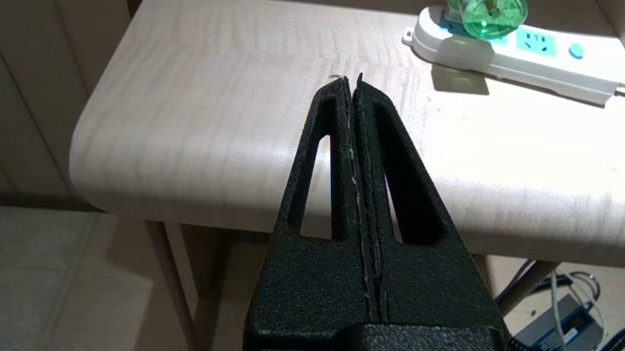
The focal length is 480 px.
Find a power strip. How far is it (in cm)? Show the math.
Position in the image: (554, 60)
Opposite edges: (416, 24), (610, 74)
Apparent size = sqrt((610 - 416)^2 + (74 - 24)^2) = 200 px
Real size: about 16.1 cm
Depth = focal length * real size / apparent size = 480 * 16.1 / 200 = 38.6 cm
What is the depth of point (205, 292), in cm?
105.7
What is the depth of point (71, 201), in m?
1.139
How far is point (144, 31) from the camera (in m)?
0.426
